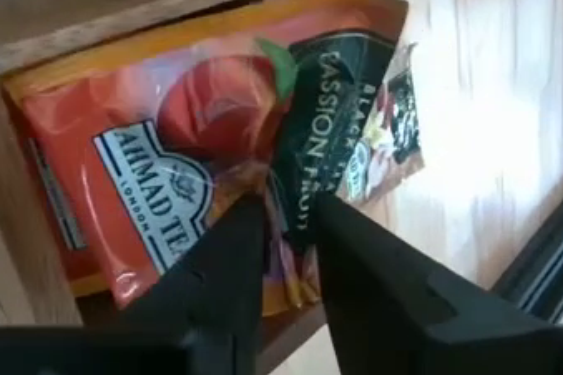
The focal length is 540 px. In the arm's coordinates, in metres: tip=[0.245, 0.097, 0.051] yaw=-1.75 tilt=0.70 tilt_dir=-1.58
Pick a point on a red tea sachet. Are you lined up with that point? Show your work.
Red tea sachet: pixel (153, 166)
Going straight down, the gripper lands at: (289, 210)
Offset right in the picture ≈ -0.026 m
Offset up in the picture ≈ 0.013 m
Picture right, in the arm's axes = (cos(yaw), sin(yaw)) = (cos(-1.75), sin(-1.75)) = (-0.178, -0.984)
Picture up, in the arm's axes = (-sin(yaw), cos(yaw)) = (0.984, -0.178)
Move = offset right × picture right + offset up × picture up = -0.026 × (-0.178, -0.984) + 0.013 × (0.984, -0.178) = (0.017, 0.023) m
Target = tip + move = (0.245, 0.097) + (0.017, 0.023) = (0.262, 0.120) m
Distance to move = √(0.017² + 0.023²) = 0.029 m
Lined up (within 0.02 m)? 0.029 ≥ 0.02, so no
